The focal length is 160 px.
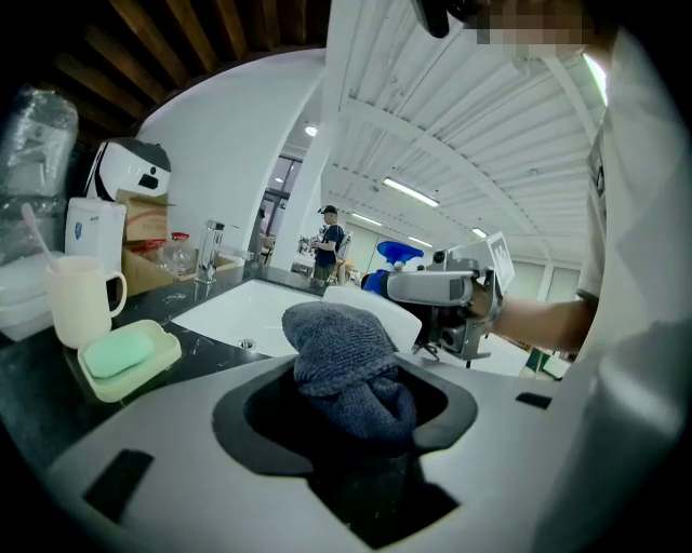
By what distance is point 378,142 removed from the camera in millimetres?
2081

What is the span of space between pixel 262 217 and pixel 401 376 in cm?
195.7

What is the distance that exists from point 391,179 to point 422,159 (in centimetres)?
61.8

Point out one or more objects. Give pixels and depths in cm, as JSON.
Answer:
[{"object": "bunched grey cloth", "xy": [346, 362], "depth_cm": 7.5}]

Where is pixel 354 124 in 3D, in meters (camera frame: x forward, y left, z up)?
(1.860, -0.121, 2.182)

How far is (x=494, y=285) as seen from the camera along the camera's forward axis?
13.6 centimetres

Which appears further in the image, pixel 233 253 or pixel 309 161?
pixel 309 161

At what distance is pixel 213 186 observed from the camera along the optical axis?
878 millimetres

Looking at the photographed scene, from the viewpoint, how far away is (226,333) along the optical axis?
0.38 metres

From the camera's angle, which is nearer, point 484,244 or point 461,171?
point 484,244

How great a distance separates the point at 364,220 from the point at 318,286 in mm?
4360

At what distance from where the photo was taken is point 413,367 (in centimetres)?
8.0

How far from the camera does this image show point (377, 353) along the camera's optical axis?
3.21 inches

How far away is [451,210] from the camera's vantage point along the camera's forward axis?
11.013 ft

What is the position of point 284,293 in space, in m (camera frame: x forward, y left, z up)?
(0.628, 0.243, -0.072)

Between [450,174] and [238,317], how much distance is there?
10.719 ft

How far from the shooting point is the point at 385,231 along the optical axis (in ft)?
15.75
